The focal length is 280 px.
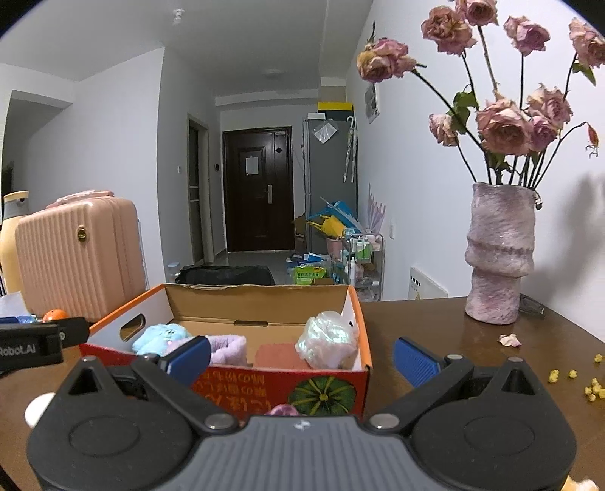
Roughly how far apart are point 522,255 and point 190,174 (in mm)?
3777

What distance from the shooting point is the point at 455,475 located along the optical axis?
3.5 centimetres

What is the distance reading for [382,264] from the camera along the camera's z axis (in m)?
1.949

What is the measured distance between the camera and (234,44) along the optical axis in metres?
2.233

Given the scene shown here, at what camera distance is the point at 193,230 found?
3543 mm

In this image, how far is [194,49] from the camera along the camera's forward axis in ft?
7.127

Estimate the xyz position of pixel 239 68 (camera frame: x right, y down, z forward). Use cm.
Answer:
(-82.8, -266.7, 289.5)

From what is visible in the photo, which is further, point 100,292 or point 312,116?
point 312,116

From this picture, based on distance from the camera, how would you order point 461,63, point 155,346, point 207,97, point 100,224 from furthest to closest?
1. point 207,97
2. point 461,63
3. point 100,224
4. point 155,346

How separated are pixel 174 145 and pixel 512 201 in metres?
3.176

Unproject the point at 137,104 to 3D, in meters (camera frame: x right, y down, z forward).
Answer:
(-1.680, -1.714, 2.106)

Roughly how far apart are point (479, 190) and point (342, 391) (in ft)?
1.275

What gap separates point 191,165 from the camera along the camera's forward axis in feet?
11.144

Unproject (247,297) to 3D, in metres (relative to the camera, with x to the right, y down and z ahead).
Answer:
(-0.091, 0.040, 0.448)

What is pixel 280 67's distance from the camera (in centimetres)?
299.3

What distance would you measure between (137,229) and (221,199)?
14.099 feet

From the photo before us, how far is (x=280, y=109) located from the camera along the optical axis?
4.100 m

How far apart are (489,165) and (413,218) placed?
105.8 cm

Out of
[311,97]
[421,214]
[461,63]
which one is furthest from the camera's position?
[311,97]

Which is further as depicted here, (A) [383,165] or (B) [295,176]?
(B) [295,176]

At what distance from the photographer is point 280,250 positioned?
4801mm

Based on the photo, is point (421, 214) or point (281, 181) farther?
point (281, 181)

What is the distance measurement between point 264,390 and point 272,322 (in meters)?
0.231
